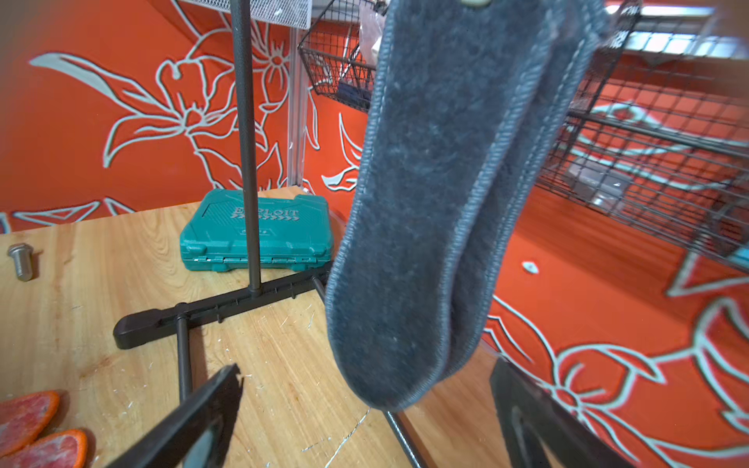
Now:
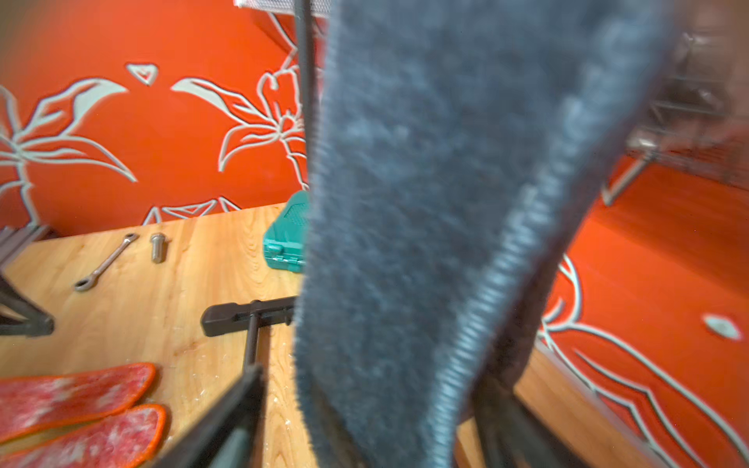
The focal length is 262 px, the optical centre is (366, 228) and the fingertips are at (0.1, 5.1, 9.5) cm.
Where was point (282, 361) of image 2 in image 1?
[220, 356]
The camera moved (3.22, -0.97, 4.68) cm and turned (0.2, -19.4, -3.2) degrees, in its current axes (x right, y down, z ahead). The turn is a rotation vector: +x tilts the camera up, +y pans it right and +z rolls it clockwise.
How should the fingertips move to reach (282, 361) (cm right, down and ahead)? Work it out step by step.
Match in image 1: (220, 356)
Lens distortion: small
Corrected for the turn = (220, 356) rotated by (-0.2, 19.4, 3.2) degrees = (315, 337)
Shift in x = 315 - 282 = 33 px
Pixels from centre = 315 - 366 = -51 px
Depth = (focal length * move right - pixels from centre * move ahead) / shift = (262 * 3.22 - (-51) * 4.68) / 33 = (843.64 - (-238.68)) / 33 = 1082.32 / 33 = 32.8 cm
Right of the camera ≈ -10.5 cm
Down from the camera ≈ 15.5 cm
From the fingertips = (right, down, depth) - fingertips = (-10.5, 15.5, 32.8) - (0.1, 5.1, 9.5) = (-10.6, 10.4, 23.3) cm
If I closed now, would that point be between the fingertips? no
